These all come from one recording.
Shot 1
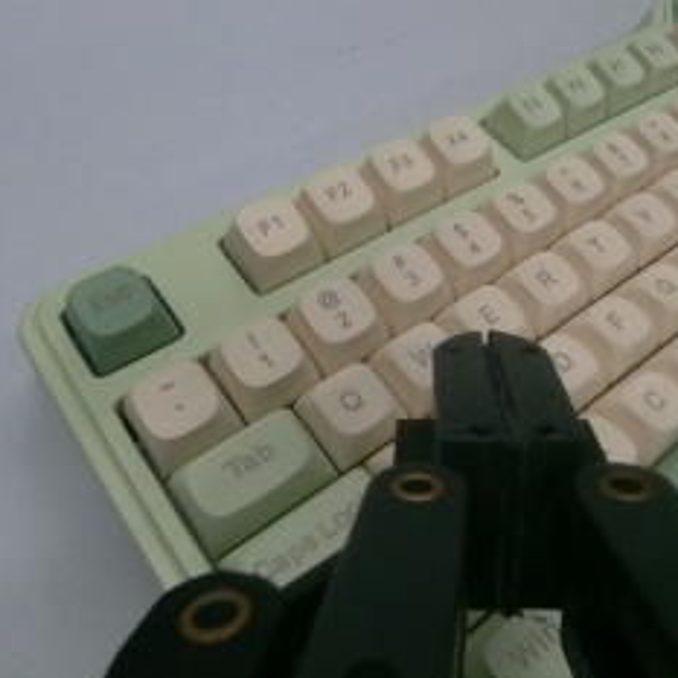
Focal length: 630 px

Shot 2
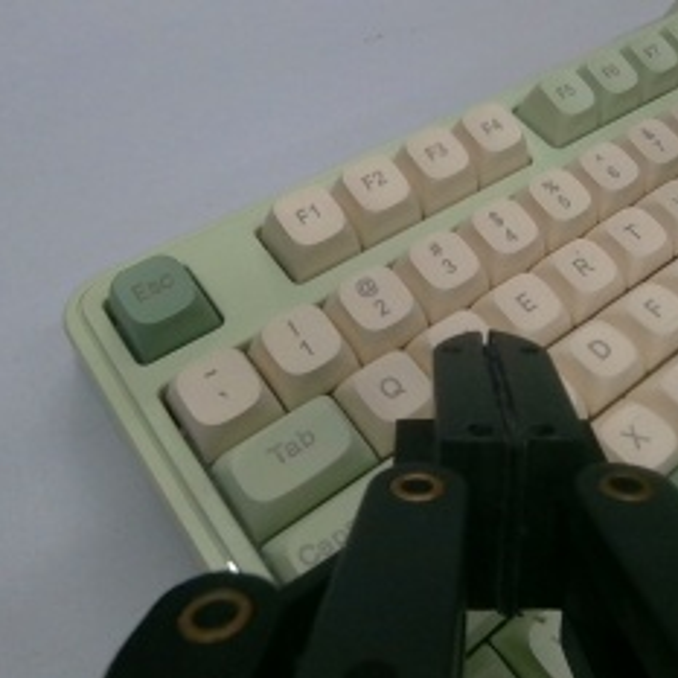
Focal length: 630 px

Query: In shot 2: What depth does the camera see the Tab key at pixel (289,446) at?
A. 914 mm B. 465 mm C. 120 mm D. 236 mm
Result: C
